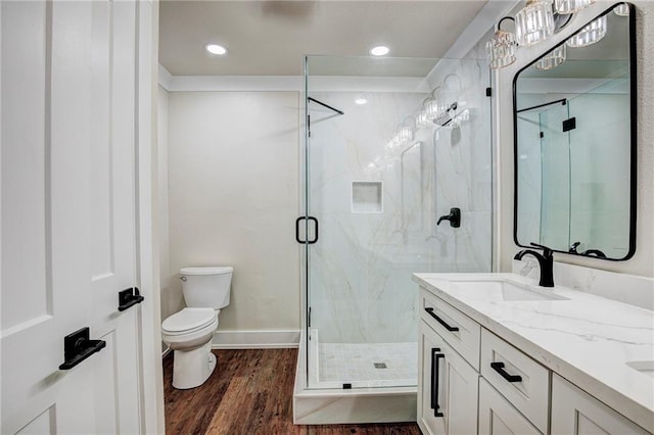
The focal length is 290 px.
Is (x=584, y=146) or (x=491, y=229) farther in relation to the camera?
(x=491, y=229)

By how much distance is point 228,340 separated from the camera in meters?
2.74

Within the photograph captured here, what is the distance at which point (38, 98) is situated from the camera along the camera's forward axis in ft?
2.10

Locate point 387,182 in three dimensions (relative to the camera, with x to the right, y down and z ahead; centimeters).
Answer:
(50, -29, 240)

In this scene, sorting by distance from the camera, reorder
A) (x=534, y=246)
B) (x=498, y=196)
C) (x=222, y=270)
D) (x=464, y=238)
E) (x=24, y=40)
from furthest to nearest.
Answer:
1. (x=222, y=270)
2. (x=464, y=238)
3. (x=498, y=196)
4. (x=534, y=246)
5. (x=24, y=40)

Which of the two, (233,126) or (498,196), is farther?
(233,126)

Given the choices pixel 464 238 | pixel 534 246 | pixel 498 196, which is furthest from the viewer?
pixel 464 238

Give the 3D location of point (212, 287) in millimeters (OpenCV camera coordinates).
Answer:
(-991, 604, 2529)

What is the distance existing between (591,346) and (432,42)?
7.14 feet

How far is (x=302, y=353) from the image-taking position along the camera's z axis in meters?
2.08

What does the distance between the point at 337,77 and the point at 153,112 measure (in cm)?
159

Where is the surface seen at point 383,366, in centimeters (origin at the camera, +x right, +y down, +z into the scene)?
(41, 108, 213)

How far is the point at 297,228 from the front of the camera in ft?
8.47

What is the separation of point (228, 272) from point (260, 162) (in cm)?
104

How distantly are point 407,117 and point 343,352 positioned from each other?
1.96 m

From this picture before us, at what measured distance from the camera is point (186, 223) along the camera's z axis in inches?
108

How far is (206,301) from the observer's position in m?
2.53

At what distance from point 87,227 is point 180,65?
88.3 inches

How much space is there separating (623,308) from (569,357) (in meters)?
0.55

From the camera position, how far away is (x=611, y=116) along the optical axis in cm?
108

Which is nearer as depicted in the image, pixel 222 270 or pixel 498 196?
pixel 498 196

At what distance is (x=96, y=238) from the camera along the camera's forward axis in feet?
2.78

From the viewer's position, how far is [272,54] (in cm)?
232
